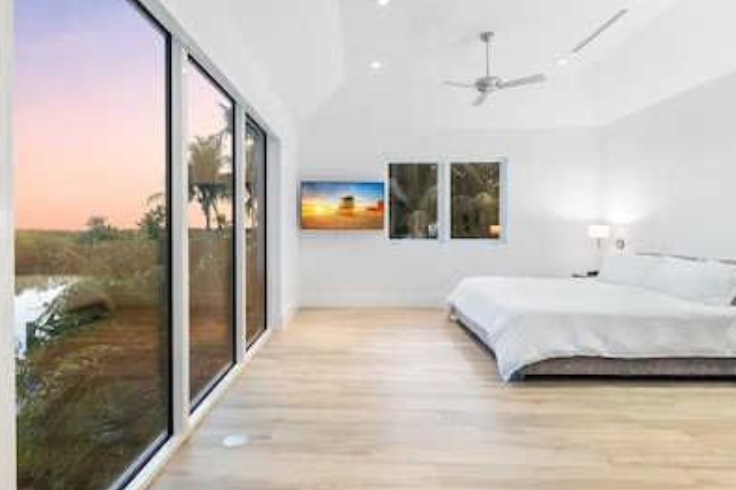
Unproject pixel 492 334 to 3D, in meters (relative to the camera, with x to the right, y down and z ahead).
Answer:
(1.03, 0.74, 4.03)

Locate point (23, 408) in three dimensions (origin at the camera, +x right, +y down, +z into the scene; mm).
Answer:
(-1108, 523, 1472)

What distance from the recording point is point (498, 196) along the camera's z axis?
23.3ft

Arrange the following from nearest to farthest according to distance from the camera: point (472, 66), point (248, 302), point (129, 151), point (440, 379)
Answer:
1. point (129, 151)
2. point (440, 379)
3. point (248, 302)
4. point (472, 66)

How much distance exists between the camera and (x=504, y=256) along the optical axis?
6988 mm

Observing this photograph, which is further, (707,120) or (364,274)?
(364,274)

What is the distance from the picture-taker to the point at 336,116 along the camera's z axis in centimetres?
665

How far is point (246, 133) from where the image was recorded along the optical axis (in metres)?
4.48

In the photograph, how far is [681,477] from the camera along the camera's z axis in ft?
7.74

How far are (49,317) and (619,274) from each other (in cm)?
549

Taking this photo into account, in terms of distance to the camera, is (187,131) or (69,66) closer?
(69,66)

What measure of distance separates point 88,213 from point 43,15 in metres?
0.71

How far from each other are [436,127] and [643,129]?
102 inches

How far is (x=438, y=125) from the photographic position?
269 inches

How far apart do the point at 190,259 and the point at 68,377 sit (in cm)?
124

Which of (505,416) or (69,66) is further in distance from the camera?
(505,416)

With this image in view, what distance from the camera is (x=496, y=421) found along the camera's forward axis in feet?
9.80

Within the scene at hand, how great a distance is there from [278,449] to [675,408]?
262 cm

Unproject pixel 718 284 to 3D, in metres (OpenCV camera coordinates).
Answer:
(2.96, 0.32, 4.17)

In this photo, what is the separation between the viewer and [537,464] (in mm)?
2459

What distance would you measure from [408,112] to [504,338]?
3.80 metres

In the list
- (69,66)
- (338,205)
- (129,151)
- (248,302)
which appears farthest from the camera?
(338,205)

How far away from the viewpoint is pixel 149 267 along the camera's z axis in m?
2.34
